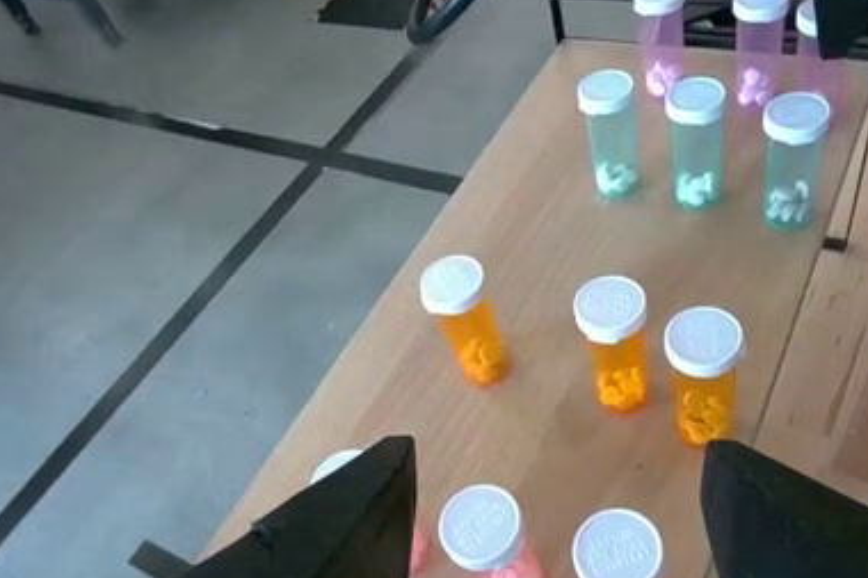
Which way is the white cap at <620, 542> from the fingertips, left or right, and how far? Use a full sentence.
Answer:
The horizontal offset in the image from the tool tip to the white cap at <620, 542> is 0.9 inches right.
Which way is the pink bottle at <483, 535> from the fingertips, left or right, and how far? Use a full sentence.
Answer:
The horizontal offset in the image from the tool tip to the pink bottle at <483, 535> is 0.7 inches left.
Work out how far the white cap at <620, 542> is from the camera's viewpoint. Use a full sentence.
Answer:
Along the camera's viewing axis, the white cap at <620, 542> is 8.7 inches out.
How far forward must the end effector still travel before its fingertips come level with the pink bottle at <483, 535>? Use a full sentence.
Answer:
Measured along the approach axis, the fingertips are short of the pink bottle at <483, 535> by 4.0 inches.
